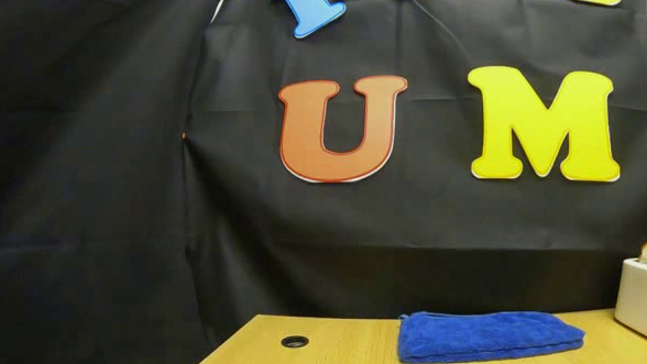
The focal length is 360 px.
Query: Find the depth of the point at (306, 92). Measure in inches. A rough figure will do. Don't use digits.
Result: thirty-four inches
Query: Find the depth of the point at (297, 254). Measure in inches. A rough figure will do. Don't use digits.
Result: thirty-one inches
Query: Find the depth of the point at (194, 233). Measure in inches. A rough figure will do. Don't use digits.
Result: thirty-four inches
Query: Find the depth of the point at (599, 320). Measure in inches. A rough figure will do. Don't use digits.
Result: twenty inches
Query: Find the depth of the point at (282, 218). Measure in inches. A rough figure will do. Don't use digits.
Result: thirty-two inches
Query: Find the depth of the point at (393, 23). Measure in inches. A rough figure will do. Don't use digits.
Result: thirty-three inches
Query: Depth to the point at (297, 197), please. Measure in inches. A rough figure will do. Don't use digits.
Result: thirty-two inches
